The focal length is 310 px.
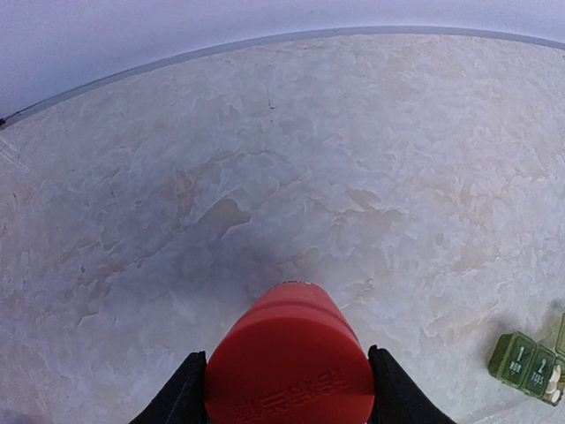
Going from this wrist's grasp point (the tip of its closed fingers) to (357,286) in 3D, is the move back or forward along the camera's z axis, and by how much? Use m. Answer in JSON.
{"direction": "forward", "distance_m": 0.129}

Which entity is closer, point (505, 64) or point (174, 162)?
point (174, 162)

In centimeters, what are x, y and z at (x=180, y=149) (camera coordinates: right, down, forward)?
(-9.3, -5.7, 26.8)

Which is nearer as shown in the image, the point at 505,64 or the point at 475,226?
the point at 475,226

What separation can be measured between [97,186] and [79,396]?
19.1 centimetres

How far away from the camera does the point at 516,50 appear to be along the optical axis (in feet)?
1.06

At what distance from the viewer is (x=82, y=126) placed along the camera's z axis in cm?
28.5

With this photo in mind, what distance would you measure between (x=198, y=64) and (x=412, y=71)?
0.771 ft

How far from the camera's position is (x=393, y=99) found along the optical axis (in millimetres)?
283

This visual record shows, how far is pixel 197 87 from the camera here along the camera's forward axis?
0.29 meters

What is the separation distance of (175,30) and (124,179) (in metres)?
0.19

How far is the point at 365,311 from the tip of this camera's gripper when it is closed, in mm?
137

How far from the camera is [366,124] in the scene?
0.894ft

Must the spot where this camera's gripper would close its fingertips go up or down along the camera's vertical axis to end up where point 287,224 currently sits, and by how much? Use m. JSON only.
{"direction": "up", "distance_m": 0.041}

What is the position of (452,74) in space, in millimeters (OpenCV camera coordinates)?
(194, -158, 298)

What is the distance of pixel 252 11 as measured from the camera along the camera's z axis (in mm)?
308

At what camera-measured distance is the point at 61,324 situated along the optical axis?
0.701 ft

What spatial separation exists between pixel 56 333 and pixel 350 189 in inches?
11.31

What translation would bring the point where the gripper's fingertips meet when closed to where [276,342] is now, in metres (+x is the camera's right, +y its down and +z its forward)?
(-0.003, -0.015, -0.014)

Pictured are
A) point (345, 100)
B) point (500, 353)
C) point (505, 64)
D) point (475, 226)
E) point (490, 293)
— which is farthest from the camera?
point (505, 64)

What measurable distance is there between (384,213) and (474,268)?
92 mm

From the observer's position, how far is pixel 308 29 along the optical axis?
333 millimetres

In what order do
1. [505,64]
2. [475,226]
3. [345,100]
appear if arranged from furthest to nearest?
1. [505,64]
2. [345,100]
3. [475,226]

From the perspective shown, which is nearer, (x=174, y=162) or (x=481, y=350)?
(x=481, y=350)

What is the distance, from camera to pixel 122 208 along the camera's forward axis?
9.84 inches

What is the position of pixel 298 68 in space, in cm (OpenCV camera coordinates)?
(1.6, -14.8, 29.9)

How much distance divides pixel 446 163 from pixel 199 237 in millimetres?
225
